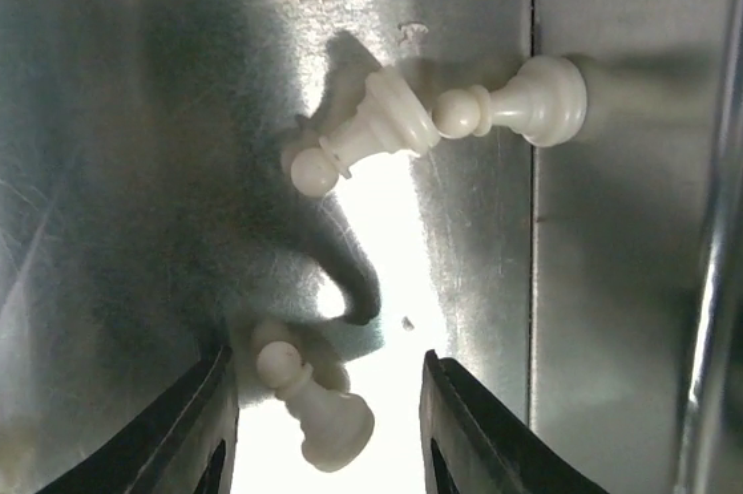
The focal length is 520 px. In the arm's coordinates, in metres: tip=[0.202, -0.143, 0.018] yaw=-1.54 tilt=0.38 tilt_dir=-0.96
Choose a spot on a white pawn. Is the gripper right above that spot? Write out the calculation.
White pawn: pixel (335, 420)
Where the gripper would land: (319, 362)
Gap right in the image ≈ 0.003 m
Gap up in the image ≈ -0.011 m
Image right, in the arm's axes = (cos(yaw), sin(yaw)) = (cos(-1.54), sin(-1.54)) = (0.031, -1.000)
Image up, in the arm's axes = (-sin(yaw), cos(yaw)) = (1.000, 0.031)
Move = gap right × image right + gap up × image up = 0.003 × (0.031, -1.000) + (-0.011) × (1.000, 0.031) = (-0.011, -0.003) m
Goal = tip + move = (0.202, -0.143) + (-0.011, -0.003) = (0.191, -0.146) m
Length of the move = √((-0.011)² + (-0.003)²) = 0.011 m
Lined up (within 0.02 m)? 0.011 < 0.02, so yes
